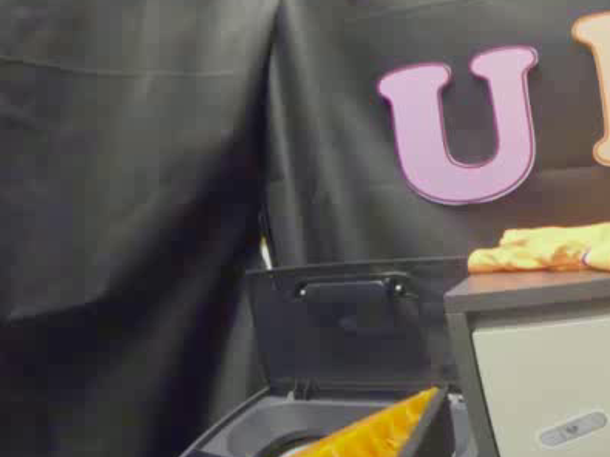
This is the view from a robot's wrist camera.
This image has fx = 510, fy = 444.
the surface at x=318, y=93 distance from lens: 36 in.
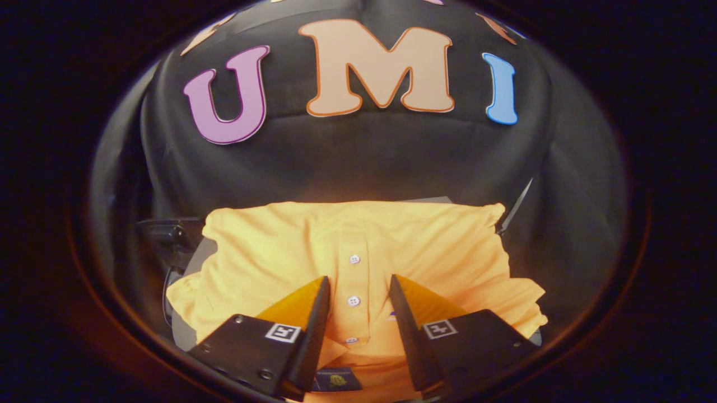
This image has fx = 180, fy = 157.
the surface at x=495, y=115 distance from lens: 14 in.
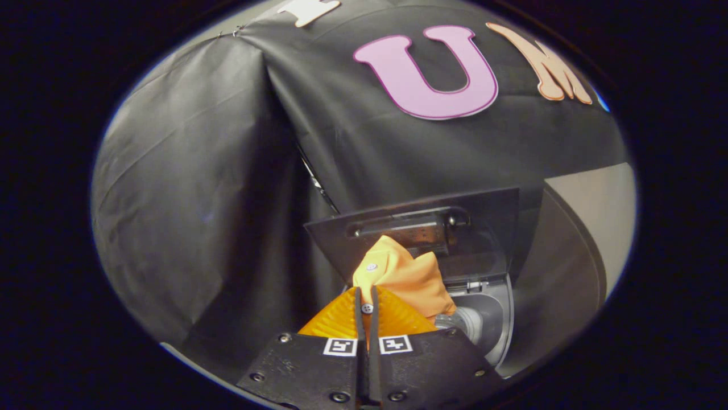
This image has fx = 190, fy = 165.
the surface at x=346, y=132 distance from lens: 14 in.
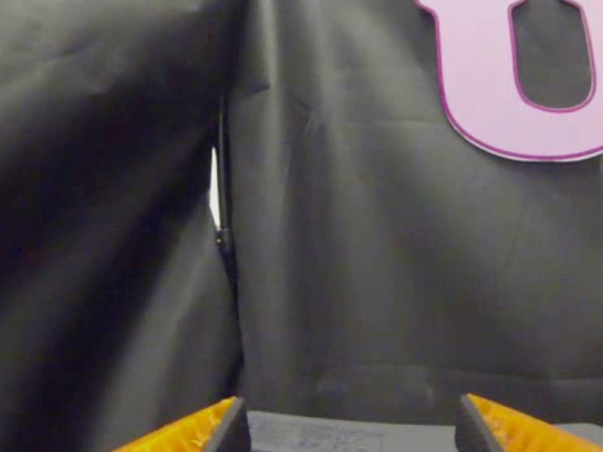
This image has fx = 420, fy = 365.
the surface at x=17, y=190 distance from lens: 11 in.
